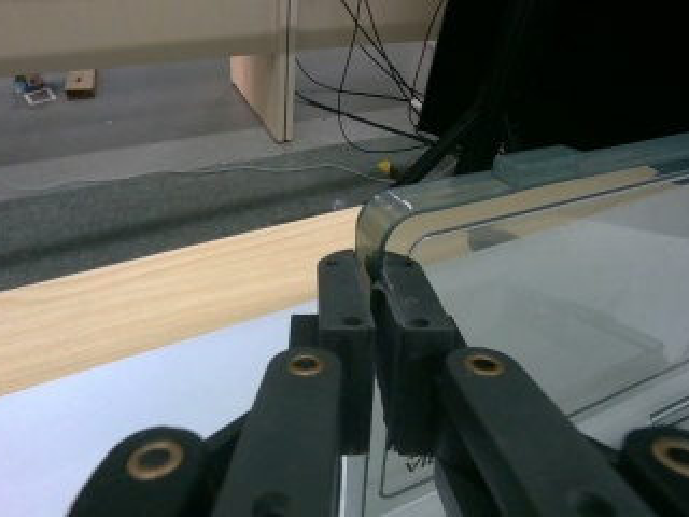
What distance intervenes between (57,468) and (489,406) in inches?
8.50

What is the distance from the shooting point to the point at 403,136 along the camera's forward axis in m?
1.86

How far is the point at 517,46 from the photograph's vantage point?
3.913 feet

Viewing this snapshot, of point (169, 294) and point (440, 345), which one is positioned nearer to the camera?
point (440, 345)

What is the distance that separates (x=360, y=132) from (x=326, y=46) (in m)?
0.40

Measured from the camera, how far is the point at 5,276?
111.8 cm

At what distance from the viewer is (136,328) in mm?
286

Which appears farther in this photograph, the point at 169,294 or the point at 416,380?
the point at 169,294

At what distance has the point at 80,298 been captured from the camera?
298 millimetres

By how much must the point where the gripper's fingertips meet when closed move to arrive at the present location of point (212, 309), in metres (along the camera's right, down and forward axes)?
(-0.093, 0.027, 0.192)

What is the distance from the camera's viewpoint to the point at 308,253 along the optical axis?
0.35 metres

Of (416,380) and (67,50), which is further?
(67,50)

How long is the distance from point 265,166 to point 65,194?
24.81 inches

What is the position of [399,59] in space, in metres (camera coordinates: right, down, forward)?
(0.224, -0.821, 1.926)

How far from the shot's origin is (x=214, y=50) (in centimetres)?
141.3

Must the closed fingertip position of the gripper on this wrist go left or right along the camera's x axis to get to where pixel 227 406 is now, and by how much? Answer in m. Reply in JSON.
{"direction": "left", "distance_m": 0.065}

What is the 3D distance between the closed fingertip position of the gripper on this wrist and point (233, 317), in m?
0.21

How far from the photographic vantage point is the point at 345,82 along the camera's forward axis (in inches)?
84.33

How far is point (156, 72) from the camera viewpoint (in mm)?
2059

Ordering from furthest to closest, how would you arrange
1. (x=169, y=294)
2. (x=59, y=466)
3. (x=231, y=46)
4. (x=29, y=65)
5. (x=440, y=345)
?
(x=231, y=46), (x=29, y=65), (x=169, y=294), (x=59, y=466), (x=440, y=345)

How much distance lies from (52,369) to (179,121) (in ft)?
5.50

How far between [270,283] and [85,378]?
0.13 metres

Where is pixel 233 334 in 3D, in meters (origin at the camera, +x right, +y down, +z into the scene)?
(-0.064, 0.044, 0.266)

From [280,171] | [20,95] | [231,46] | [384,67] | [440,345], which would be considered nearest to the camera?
[440,345]

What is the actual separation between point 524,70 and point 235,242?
3.786 feet

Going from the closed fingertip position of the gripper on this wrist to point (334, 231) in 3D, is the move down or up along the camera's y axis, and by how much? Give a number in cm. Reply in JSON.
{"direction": "up", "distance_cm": 2.8}

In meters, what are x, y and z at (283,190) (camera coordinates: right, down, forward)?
(-0.201, -0.221, 1.513)
